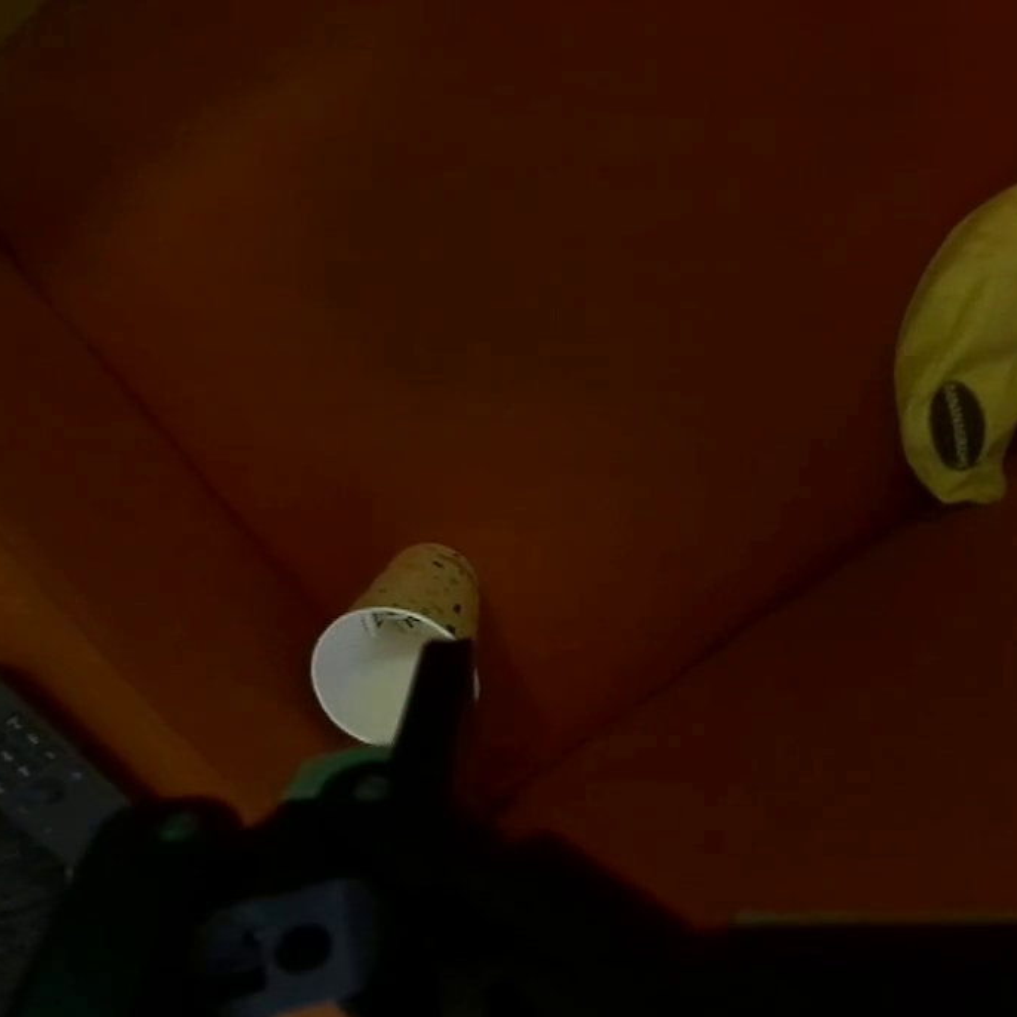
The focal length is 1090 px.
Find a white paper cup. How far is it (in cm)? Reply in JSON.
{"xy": [414, 610], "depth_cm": 55.0}
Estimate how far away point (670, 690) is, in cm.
70.5
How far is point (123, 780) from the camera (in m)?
0.47
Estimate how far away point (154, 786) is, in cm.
48.7
